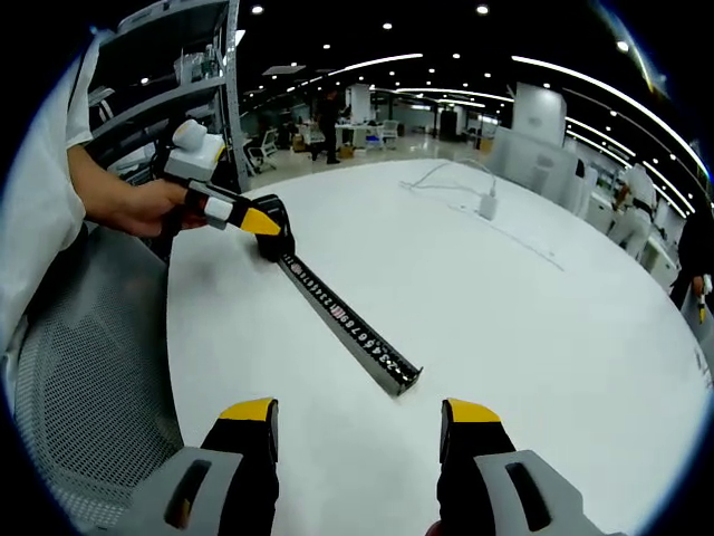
Of the spot at pixel x=413, y=96 and the spot at pixel x=414, y=459, nearest the camera position is the spot at pixel x=414, y=459.
Measured from the camera, the spot at pixel x=157, y=260 is 0.32 m away.
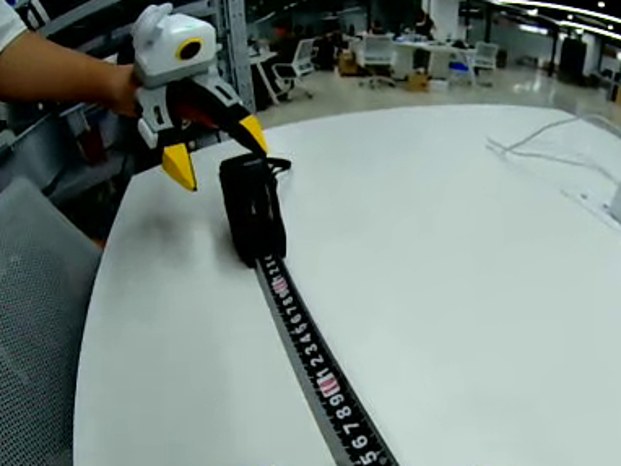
Of the spot at pixel x=109, y=385 and the spot at pixel x=374, y=72, nearest the camera position is the spot at pixel x=109, y=385.
Measured from the camera, the spot at pixel x=581, y=317 is 0.19 m away.
